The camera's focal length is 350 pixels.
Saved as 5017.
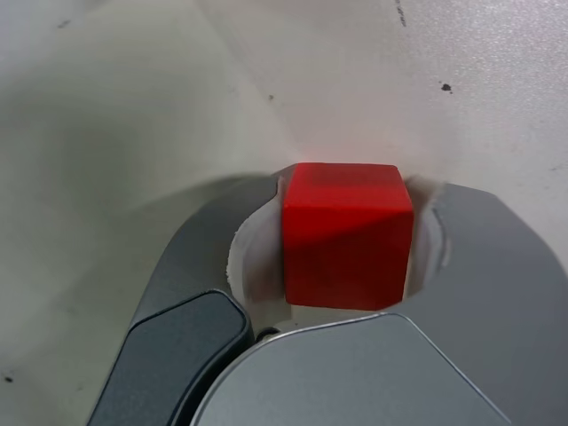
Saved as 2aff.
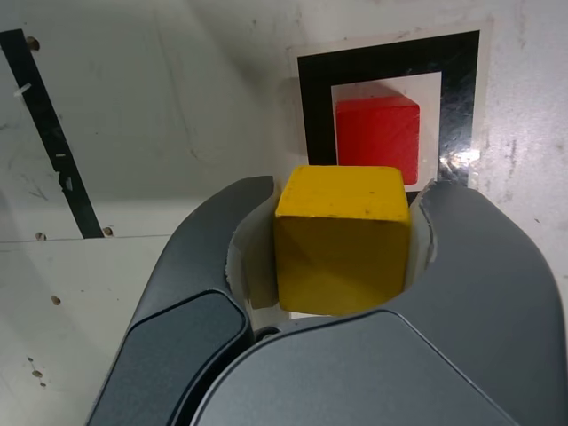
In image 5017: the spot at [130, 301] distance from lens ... 19.5 cm
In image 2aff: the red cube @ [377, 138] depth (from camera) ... 16.8 cm
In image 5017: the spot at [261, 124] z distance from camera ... 13.6 cm
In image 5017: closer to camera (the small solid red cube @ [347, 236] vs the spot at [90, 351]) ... the small solid red cube @ [347, 236]
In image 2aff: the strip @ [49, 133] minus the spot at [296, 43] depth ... 4.9 cm
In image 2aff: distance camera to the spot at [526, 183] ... 20.8 cm
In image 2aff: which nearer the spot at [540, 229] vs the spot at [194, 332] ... the spot at [194, 332]
